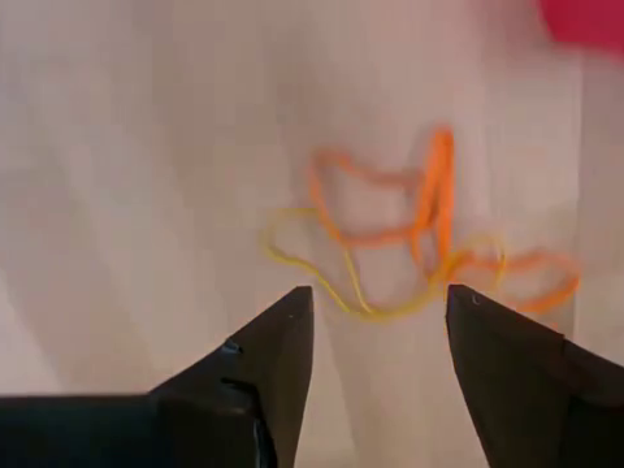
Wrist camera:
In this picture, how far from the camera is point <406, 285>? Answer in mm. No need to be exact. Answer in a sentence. The estimated depth of point <406, 285> from the camera is 225 mm.
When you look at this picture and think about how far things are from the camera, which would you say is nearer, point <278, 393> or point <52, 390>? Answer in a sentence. For point <278, 393> versus point <52, 390>, closer to the camera is point <278, 393>.
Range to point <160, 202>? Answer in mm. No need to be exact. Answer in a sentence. The range from the camera to point <160, 202> is 203 mm.
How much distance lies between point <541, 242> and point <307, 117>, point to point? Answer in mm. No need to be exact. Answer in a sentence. The straight-line distance between point <541, 242> and point <307, 117> is 142 mm.
